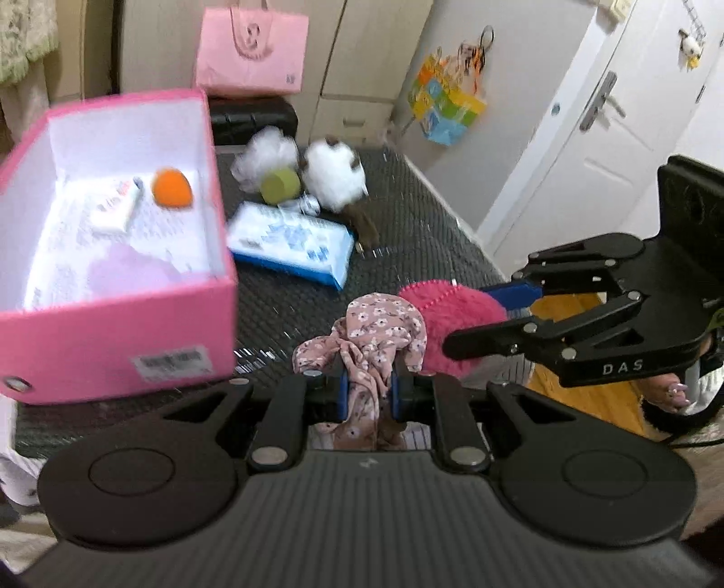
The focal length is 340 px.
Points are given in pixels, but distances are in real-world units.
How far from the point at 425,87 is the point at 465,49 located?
192 mm

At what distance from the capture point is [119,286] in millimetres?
205

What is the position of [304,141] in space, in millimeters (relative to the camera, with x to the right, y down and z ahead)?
(-238, -537, 1220)

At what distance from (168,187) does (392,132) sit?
116.9 centimetres

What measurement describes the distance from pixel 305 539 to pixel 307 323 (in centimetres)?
25.4

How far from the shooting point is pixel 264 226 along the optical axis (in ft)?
1.068

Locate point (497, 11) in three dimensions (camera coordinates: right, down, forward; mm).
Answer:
(411, -846, 751)

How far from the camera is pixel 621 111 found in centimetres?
70.1

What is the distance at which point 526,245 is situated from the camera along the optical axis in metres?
1.184

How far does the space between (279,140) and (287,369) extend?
27.8 centimetres

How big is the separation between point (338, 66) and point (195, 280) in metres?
1.070

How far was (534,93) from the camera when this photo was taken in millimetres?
735

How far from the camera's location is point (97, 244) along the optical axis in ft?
0.846

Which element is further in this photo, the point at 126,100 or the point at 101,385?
the point at 126,100

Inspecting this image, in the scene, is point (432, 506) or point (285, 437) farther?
point (285, 437)

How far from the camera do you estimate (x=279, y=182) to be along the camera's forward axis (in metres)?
0.359

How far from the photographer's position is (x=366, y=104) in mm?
1211

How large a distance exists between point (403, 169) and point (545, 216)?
79.8cm

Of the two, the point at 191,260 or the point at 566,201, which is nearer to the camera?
the point at 191,260

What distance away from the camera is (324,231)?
0.347m

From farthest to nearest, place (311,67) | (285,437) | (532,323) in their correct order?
(311,67) > (532,323) > (285,437)

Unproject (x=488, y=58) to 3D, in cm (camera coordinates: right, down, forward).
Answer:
(37.8, -68.7, 83.3)

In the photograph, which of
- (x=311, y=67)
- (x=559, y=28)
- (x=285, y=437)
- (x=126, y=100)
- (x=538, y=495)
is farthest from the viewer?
(x=311, y=67)
